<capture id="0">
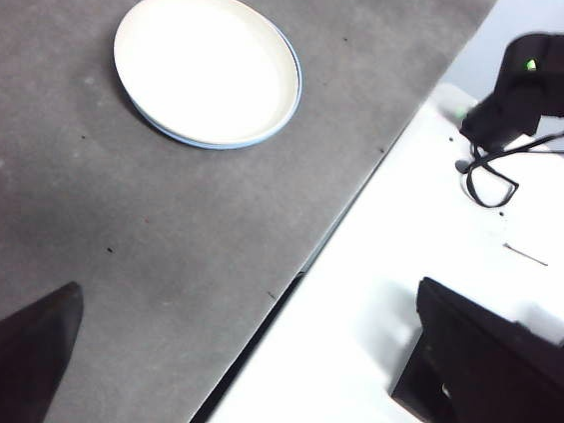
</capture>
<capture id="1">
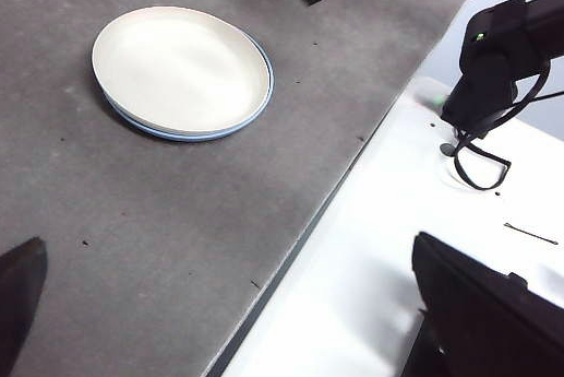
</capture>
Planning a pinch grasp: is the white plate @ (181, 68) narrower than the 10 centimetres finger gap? No.
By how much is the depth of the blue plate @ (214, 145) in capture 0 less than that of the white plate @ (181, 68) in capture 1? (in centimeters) 12.2 centimetres.
